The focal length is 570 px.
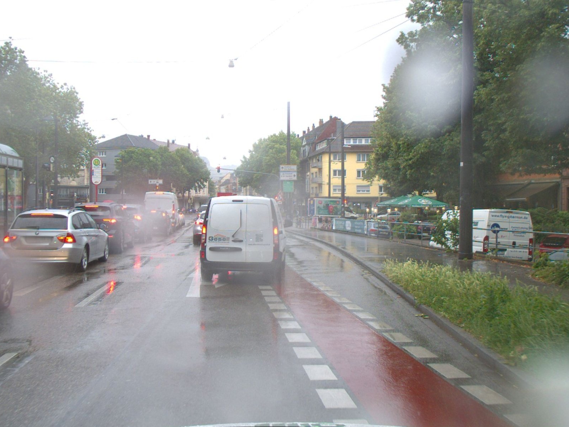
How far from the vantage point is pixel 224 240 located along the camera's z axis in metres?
11.5

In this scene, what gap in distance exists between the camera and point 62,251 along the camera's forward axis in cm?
1263

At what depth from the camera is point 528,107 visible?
25.2 meters

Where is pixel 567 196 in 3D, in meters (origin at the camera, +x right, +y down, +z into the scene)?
(23.70, -1.35, 48.72)

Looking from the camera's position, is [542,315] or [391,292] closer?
[542,315]

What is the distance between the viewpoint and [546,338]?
19.0 feet

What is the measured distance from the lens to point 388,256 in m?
13.6

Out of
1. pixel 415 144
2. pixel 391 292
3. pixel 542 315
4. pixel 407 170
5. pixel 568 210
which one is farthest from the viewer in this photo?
pixel 568 210

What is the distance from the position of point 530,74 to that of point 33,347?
21.2 meters

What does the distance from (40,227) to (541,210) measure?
42.5 meters

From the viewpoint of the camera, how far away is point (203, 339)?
11257 mm

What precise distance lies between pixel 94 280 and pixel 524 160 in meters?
20.0

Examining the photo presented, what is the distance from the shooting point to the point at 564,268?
38.1ft

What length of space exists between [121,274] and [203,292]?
273 cm

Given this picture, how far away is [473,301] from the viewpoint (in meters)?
7.92

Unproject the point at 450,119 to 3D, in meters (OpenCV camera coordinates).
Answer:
(10.21, -5.48, 35.54)

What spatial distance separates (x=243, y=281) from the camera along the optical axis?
1156cm

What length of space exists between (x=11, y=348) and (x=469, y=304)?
9587mm

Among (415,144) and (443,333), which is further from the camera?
(415,144)

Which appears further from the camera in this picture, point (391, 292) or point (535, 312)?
point (391, 292)

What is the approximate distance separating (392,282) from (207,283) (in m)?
3.88

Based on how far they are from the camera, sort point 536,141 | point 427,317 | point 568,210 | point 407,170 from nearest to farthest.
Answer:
point 427,317 → point 536,141 → point 407,170 → point 568,210

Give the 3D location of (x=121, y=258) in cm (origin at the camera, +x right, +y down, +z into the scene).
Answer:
(-497, 130, 1737)
